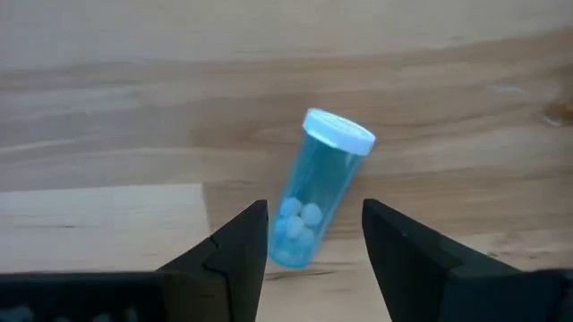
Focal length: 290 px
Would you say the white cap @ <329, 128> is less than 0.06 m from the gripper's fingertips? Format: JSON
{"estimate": true}
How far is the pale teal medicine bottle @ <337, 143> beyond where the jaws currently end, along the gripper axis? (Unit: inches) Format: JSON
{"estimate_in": 0.2}
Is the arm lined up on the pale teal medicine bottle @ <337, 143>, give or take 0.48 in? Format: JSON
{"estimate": false}
